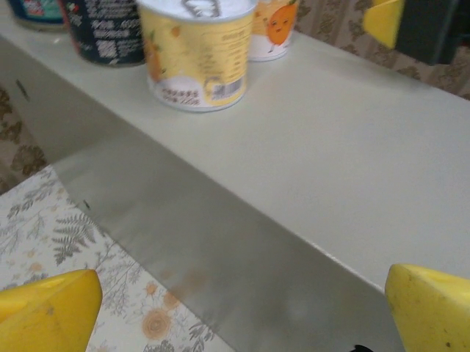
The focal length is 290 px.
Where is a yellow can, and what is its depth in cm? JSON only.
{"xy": [198, 55], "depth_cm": 17.6}
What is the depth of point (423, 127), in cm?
21.2
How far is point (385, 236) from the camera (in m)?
0.15
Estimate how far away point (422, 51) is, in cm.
22.0
